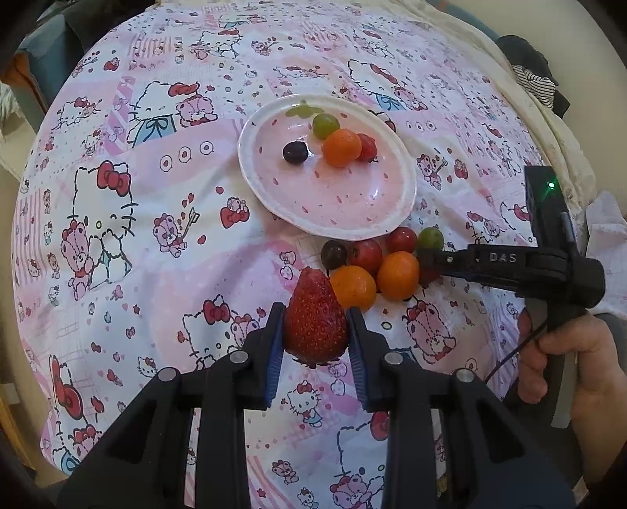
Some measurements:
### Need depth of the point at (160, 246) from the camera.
183 millimetres

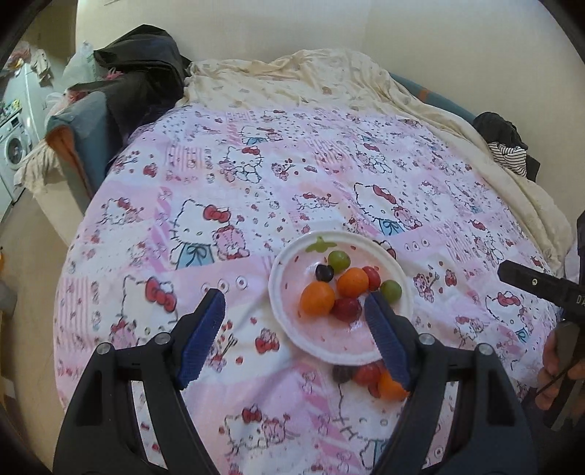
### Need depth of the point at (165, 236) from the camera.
278 millimetres

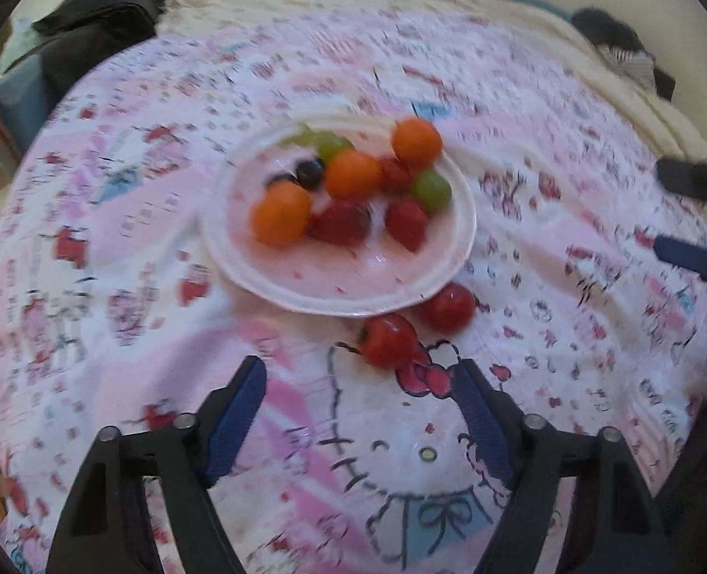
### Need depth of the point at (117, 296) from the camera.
164 millimetres

